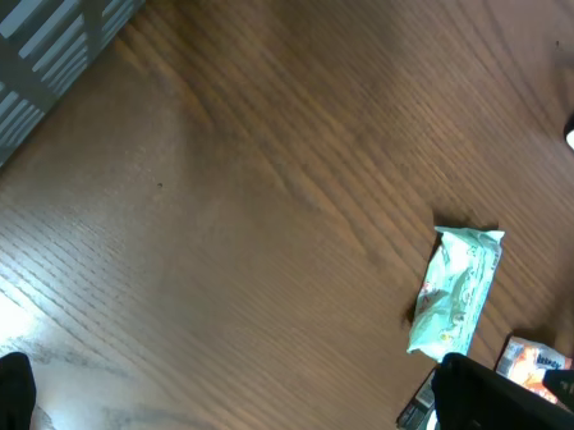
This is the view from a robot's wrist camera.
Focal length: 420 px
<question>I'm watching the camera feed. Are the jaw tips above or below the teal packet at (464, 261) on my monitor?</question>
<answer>below</answer>
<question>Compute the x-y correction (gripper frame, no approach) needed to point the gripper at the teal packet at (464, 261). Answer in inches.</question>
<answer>right 7.4 in, down 3.8 in</answer>
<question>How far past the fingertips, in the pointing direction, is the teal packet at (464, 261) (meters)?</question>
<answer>0.218 m</answer>
